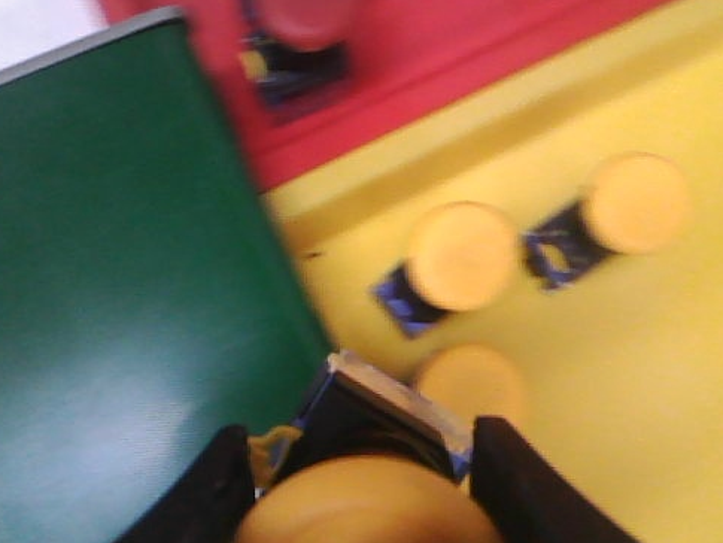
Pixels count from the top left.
(1) Does the spot at (686, 3) sit beyond the 200 mm mark from the camera?
Solution: yes
(2) how far away is the spot at (96, 115) from the camera in this shot
Give it in mm. A rough figure will do. Answer in a sentence.
Solution: The distance from the camera to the spot at (96, 115) is 243 mm.
(3) So how far away from us is the spot at (656, 493) in this picture, in mm? A rough figure will do. Answer in a sentence.
Solution: Judging by eye, the spot at (656, 493) is 317 mm from the camera.
(4) does the camera sit more than 300 mm from the spot at (336, 366)
Solution: no
(5) The spot at (91, 366) — depth, in mm? A rough figure will do. Answer in a sentence.
Solution: The spot at (91, 366) lies at roughly 227 mm from the camera.
